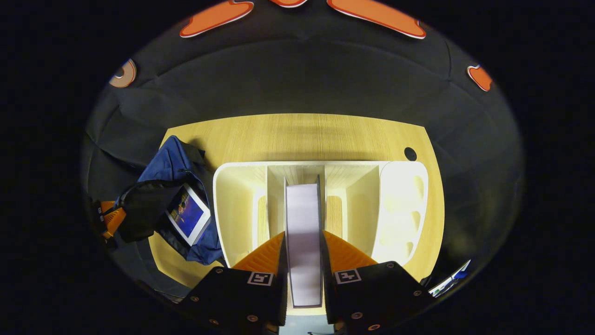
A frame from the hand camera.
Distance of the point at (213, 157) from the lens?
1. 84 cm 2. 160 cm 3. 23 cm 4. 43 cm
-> 4
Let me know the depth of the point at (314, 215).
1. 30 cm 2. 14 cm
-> 2
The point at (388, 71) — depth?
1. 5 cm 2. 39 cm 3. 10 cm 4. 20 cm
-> 4
